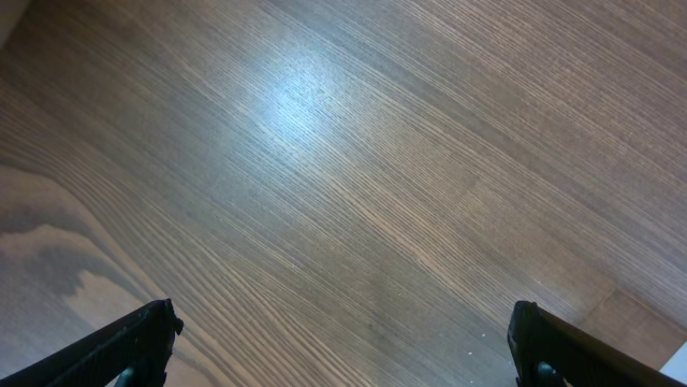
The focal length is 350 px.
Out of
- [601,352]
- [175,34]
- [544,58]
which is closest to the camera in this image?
[601,352]

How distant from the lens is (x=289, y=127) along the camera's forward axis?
1.132 ft

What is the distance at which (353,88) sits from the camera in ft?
1.109

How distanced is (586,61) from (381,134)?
0.199 metres

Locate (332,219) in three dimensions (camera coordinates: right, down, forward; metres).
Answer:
(-0.012, 0.025, 0.344)

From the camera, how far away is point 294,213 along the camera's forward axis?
13.67 inches

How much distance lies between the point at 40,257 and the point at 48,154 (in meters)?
0.112

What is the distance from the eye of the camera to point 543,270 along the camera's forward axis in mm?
328

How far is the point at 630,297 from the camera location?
32.2 cm

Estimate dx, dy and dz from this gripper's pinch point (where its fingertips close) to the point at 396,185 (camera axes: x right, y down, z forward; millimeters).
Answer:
(51, -42, 242)

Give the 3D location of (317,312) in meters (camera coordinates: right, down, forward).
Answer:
(-0.027, 0.118, 0.349)

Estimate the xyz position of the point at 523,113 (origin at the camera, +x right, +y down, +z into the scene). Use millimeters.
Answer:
(168, -76, 324)

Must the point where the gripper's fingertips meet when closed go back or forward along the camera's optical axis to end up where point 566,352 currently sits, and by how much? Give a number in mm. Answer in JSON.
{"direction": "back", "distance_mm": 23}

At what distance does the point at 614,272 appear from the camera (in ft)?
1.057

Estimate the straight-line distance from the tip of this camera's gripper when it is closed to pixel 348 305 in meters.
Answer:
0.262

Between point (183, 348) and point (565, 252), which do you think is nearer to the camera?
point (565, 252)

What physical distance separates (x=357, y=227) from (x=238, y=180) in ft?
0.422

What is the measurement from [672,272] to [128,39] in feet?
1.891

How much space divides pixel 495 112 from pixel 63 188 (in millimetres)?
451

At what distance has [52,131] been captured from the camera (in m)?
0.369

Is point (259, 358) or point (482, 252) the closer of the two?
point (482, 252)

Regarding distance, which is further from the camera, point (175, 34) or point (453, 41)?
point (175, 34)

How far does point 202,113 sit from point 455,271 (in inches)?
11.67

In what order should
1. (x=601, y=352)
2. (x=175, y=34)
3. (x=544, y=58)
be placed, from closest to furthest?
(x=601, y=352), (x=544, y=58), (x=175, y=34)

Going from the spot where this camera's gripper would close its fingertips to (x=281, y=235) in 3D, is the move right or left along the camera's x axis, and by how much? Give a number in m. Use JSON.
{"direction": "left", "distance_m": 0.062}

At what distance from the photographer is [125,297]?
0.367 metres

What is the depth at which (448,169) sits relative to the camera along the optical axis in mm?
332
